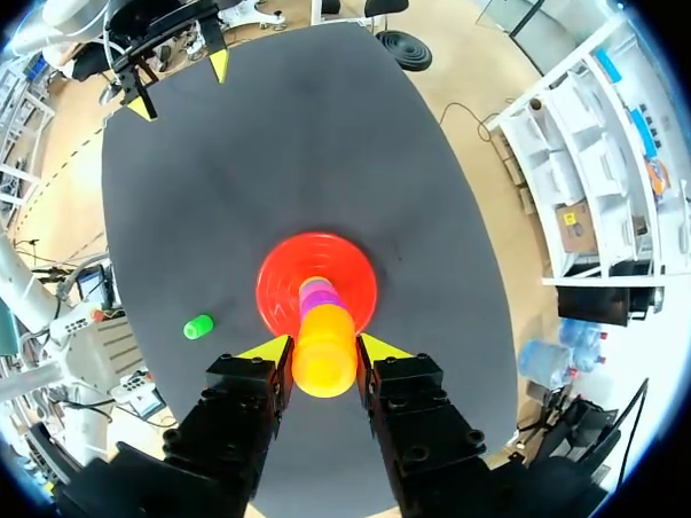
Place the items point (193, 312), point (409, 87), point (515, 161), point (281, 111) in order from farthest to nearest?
1. point (515, 161)
2. point (409, 87)
3. point (281, 111)
4. point (193, 312)

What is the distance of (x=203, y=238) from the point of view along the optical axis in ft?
1.074

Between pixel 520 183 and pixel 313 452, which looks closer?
pixel 313 452

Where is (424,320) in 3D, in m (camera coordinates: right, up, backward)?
(0.125, -0.097, -0.360)

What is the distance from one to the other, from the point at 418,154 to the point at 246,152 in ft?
0.935

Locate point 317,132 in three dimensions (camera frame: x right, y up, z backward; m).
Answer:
(-0.043, 0.205, -0.354)

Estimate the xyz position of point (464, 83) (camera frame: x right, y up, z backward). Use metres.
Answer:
(0.856, 1.214, -1.208)

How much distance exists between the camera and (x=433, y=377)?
75 mm

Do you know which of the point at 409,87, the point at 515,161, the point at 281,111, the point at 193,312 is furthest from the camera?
the point at 515,161

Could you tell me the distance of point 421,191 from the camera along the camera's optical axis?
0.368 meters

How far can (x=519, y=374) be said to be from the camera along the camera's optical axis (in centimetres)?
116.7

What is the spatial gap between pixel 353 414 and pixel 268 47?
720mm

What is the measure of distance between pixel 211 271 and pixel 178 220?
0.347 feet

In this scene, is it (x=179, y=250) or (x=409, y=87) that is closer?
(x=179, y=250)

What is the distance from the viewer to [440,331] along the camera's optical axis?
0.363 m

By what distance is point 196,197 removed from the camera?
32.8 cm

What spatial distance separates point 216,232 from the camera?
33.0 cm

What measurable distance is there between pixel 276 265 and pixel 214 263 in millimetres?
104

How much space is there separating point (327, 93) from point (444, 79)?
1409 millimetres

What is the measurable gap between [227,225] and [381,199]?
0.778 ft

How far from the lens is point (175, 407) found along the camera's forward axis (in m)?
0.303

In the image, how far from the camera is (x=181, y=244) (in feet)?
1.057

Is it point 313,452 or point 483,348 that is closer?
point 313,452
